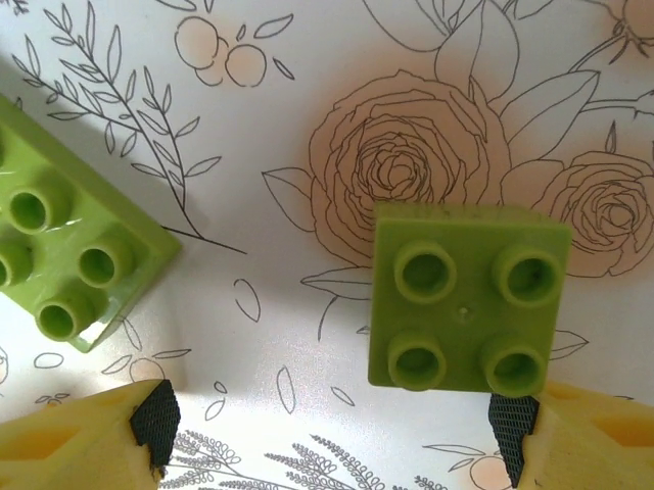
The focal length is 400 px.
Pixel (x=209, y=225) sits 0.087m from the camera.
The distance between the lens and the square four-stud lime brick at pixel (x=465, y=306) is 0.066m.
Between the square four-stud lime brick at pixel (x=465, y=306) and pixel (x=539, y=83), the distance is 0.046m.
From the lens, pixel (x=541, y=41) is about 0.074m away.
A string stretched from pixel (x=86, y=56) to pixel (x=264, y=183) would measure 0.044m.
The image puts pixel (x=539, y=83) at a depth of 0.075m.
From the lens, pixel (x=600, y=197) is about 0.080m away.
